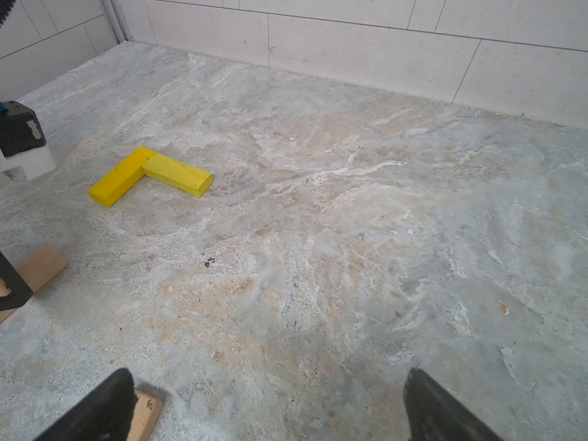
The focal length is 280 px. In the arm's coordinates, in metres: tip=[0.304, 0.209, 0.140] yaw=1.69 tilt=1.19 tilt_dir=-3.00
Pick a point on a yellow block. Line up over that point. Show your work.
Yellow block: at (116, 183)
Where the gripper would land: (277, 434)
Gap right in the image ≈ -0.188 m
Gap up in the image ≈ 0.229 m
Image right, in the arm's axes = (cos(yaw), sin(yaw)) = (cos(1.69), sin(1.69)) = (-0.119, 0.993)
Image up, in the arm's axes = (-sin(yaw), cos(yaw)) = (-0.993, -0.119)
Move = gap right × image right + gap up × image up = -0.188 × (-0.119, 0.993) + 0.229 × (-0.993, -0.119) = (-0.205, -0.214) m
Goal = tip + move = (0.304, 0.209) + (-0.205, -0.214) = (0.099, -0.005) m
Distance to move = √((-0.205)² + (-0.214)²) = 0.296 m
Lined up already (within 0.02 m)? 0.296 ≥ 0.02, so no
